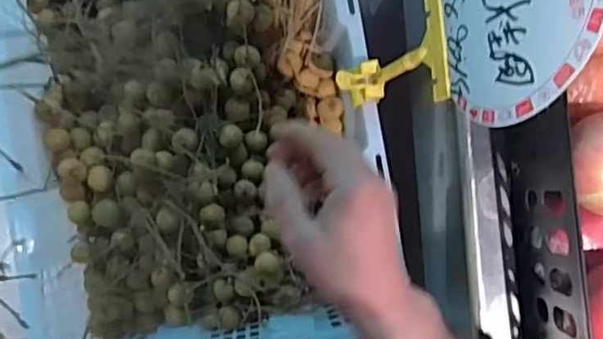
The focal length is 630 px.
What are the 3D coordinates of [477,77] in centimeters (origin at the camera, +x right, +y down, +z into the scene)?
(12.4, -6.5, 43.4)

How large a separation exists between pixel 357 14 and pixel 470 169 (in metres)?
0.216

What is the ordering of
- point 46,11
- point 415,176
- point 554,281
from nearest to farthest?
point 554,281 → point 415,176 → point 46,11

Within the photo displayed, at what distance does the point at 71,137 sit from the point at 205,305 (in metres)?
0.227

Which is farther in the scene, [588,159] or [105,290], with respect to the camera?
[105,290]

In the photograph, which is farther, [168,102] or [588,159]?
[168,102]

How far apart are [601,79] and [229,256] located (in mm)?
400

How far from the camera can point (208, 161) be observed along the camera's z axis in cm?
65.0

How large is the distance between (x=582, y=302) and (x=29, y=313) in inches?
18.81

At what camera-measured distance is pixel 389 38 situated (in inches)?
27.86

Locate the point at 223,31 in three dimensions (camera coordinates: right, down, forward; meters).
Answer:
(-0.080, -0.144, 0.652)

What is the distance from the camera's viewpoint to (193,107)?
0.641 metres

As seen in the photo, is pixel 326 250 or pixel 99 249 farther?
pixel 99 249

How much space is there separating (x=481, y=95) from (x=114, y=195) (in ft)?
1.348

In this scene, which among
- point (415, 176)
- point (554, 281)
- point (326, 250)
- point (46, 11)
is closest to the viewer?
point (326, 250)

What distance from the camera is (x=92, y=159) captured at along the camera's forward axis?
67.2 centimetres

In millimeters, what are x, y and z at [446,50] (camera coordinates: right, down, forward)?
(111, -91, 473)

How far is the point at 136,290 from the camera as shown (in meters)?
0.690

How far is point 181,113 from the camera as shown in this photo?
0.657 metres

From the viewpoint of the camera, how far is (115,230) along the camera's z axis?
670 mm

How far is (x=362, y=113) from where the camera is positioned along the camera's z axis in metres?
0.619

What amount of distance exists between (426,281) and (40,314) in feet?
1.204

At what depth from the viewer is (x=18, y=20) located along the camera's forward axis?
655 mm
